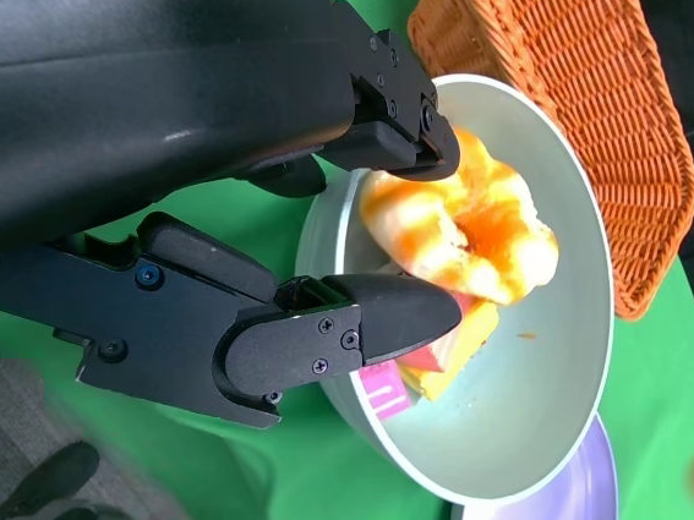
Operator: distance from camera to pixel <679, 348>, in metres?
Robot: The camera is 0.551 metres from pixel <679, 348>.
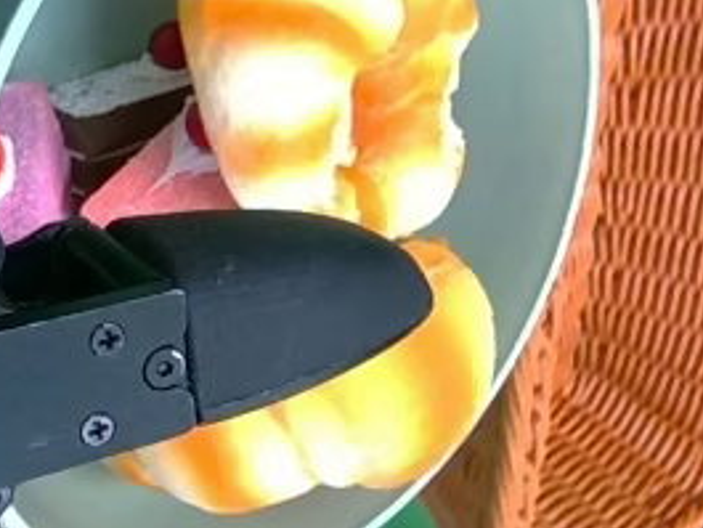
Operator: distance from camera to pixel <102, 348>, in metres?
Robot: The camera is 0.098 metres from pixel <102, 348>.
